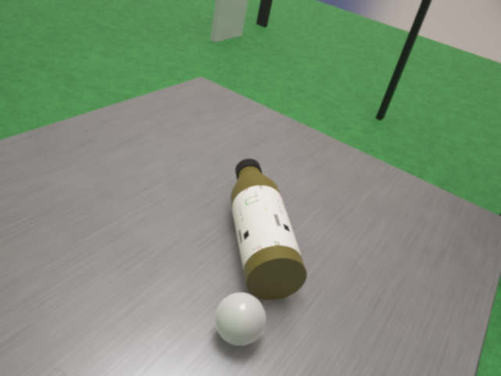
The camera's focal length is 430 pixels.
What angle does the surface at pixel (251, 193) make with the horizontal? 28°
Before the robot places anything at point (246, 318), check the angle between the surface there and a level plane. 37°
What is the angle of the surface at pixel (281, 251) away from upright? 89°
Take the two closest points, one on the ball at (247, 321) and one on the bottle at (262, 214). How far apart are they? 16 mm
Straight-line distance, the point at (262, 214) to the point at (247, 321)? 110 mm
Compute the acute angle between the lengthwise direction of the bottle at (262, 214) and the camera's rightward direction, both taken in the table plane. 81°
